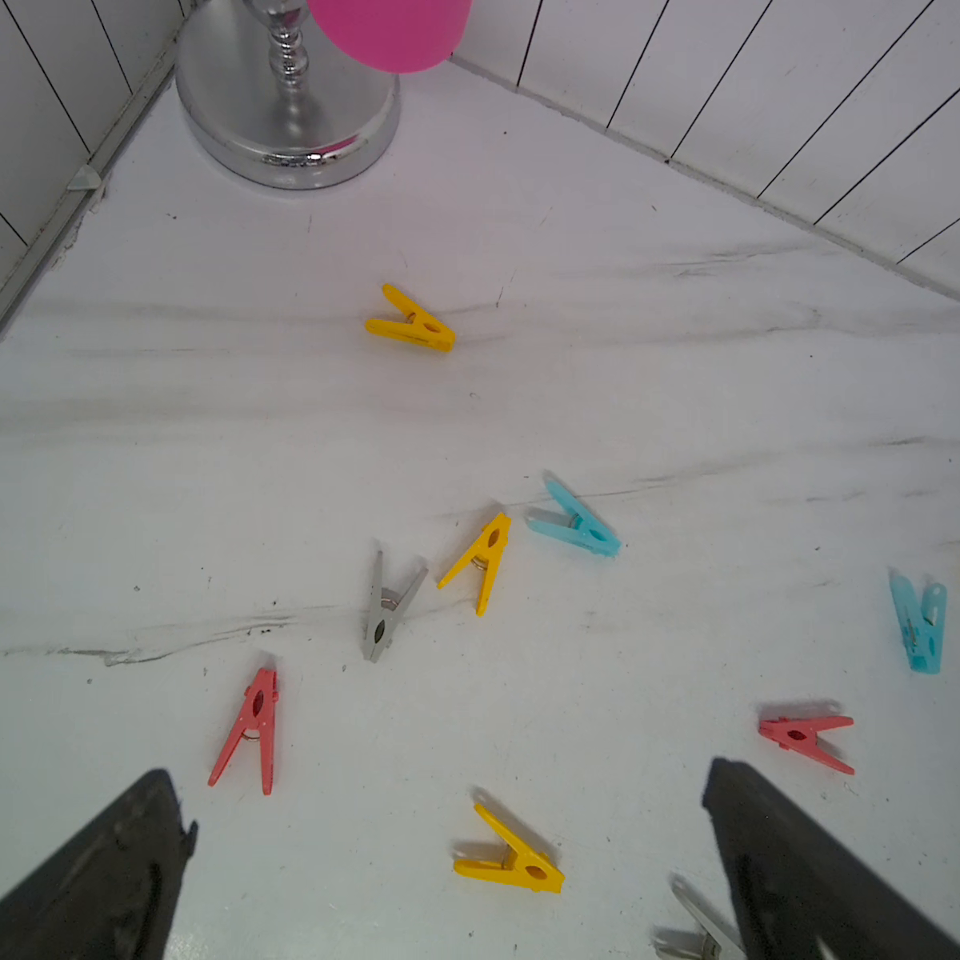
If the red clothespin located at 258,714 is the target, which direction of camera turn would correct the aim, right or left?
left
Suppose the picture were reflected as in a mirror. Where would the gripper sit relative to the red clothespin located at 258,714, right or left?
left
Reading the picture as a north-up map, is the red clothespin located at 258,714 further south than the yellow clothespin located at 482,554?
yes
